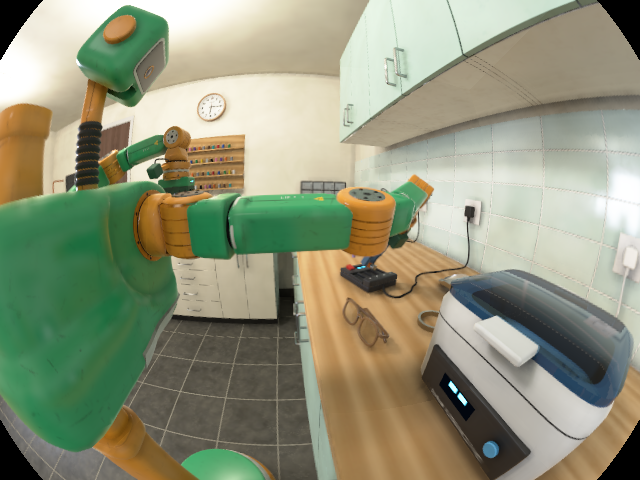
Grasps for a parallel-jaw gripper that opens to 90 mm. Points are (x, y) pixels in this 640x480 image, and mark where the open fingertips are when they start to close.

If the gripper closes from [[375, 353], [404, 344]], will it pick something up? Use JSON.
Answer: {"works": false, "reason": "slips"}

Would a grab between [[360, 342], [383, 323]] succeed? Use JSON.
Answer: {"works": true}

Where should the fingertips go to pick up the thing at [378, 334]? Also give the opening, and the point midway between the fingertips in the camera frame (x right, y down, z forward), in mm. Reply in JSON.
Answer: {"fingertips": [[351, 332], [375, 315]], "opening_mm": 75, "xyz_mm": [81, 152, 378]}

